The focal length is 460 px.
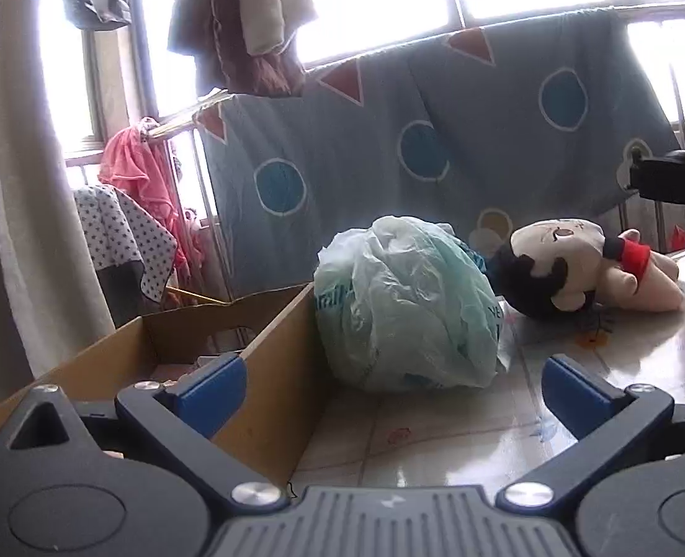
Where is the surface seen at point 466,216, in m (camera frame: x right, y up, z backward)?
(0.436, 0.218, -1.589)

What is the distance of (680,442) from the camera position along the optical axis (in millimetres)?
75

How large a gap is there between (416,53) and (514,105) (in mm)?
393

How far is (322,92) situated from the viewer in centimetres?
163.7

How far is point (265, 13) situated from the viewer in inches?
42.08

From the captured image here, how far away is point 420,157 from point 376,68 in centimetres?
36.7

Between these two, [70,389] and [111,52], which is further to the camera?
[111,52]

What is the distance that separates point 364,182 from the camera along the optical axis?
1662 mm

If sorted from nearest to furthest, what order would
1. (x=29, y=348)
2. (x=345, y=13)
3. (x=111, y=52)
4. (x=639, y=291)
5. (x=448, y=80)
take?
(x=639, y=291), (x=29, y=348), (x=448, y=80), (x=345, y=13), (x=111, y=52)

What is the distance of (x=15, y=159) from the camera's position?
786 mm

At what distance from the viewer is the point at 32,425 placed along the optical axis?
0.078 meters

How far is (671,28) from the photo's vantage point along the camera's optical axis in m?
1.235

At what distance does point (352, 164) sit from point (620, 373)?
1.414 m

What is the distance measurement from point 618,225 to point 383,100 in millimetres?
997

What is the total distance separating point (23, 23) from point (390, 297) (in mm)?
1015

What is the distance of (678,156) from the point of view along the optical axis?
0.942 meters

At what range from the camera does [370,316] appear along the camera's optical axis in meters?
0.408

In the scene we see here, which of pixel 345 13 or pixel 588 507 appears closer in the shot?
pixel 588 507

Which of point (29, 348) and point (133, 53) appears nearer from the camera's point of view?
point (29, 348)

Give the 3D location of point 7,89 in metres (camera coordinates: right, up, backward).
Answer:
(-0.730, 0.383, -0.738)

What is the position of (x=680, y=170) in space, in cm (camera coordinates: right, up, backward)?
(86.4, 27.3, -94.2)

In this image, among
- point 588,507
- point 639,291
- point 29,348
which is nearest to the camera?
point 588,507

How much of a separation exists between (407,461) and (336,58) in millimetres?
1767
